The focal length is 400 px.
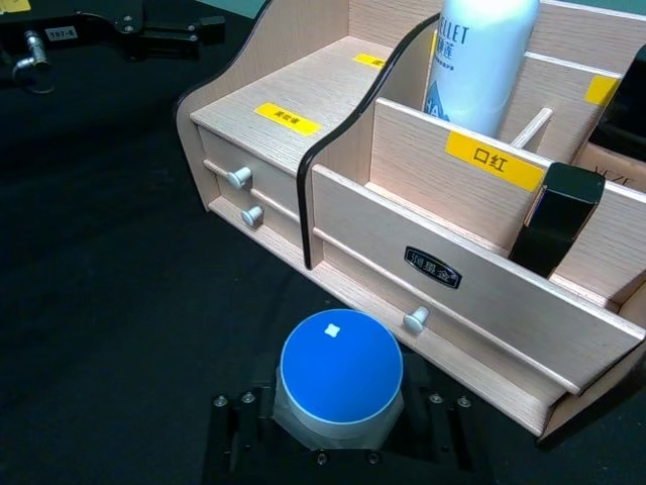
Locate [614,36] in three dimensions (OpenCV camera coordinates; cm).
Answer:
(17.0, -11.9, 22.8)

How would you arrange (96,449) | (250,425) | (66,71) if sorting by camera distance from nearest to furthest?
(250,425) < (96,449) < (66,71)

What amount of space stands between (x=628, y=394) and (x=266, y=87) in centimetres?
26.8

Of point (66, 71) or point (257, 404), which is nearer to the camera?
point (257, 404)

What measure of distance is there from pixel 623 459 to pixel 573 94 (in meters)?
0.186

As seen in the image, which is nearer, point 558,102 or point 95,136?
point 558,102

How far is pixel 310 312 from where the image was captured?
252 mm

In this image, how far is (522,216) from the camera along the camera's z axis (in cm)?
20.6

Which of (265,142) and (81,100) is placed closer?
(265,142)

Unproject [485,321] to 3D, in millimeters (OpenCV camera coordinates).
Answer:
(78, 38, 189)

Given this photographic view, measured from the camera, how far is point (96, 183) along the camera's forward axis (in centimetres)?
35.3

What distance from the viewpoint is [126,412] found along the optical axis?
215mm

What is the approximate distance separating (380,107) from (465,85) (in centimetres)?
4.9

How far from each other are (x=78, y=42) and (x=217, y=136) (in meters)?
0.129

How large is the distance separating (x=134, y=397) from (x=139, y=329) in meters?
0.044

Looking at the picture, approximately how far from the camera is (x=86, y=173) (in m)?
0.363

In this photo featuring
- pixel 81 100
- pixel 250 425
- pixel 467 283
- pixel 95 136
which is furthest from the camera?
pixel 81 100

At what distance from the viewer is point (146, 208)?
0.327 metres

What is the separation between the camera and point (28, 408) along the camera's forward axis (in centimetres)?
21.8

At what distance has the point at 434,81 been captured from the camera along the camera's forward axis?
0.692 feet

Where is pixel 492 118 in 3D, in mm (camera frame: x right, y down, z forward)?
(93, -67, 214)

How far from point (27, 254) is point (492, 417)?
335 millimetres

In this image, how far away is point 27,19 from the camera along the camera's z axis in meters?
0.256
